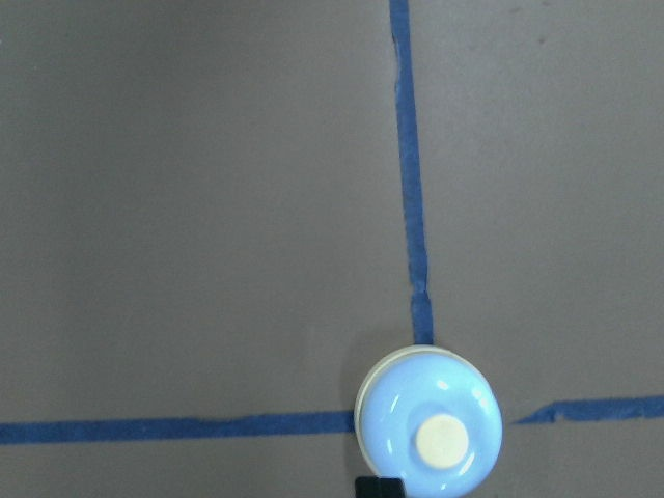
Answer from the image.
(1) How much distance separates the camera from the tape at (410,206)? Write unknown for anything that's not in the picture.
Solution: ~0.241 metres
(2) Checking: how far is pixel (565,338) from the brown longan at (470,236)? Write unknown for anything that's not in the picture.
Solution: unknown
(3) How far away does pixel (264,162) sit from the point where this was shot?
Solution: ~0.245 metres
